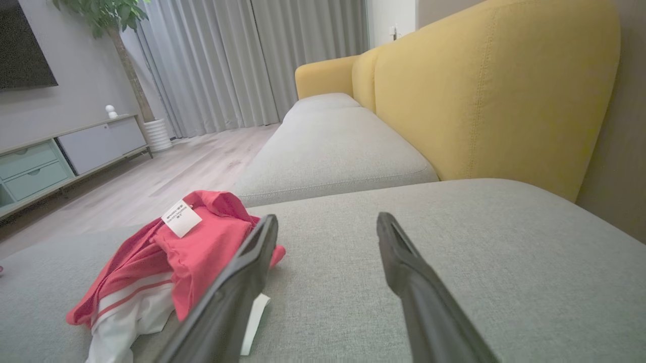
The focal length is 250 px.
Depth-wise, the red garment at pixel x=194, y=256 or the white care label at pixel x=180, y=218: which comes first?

the red garment

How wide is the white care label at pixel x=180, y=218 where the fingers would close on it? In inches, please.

1.0 inches

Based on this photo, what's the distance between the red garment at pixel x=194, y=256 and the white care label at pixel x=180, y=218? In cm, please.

5.3 centimeters

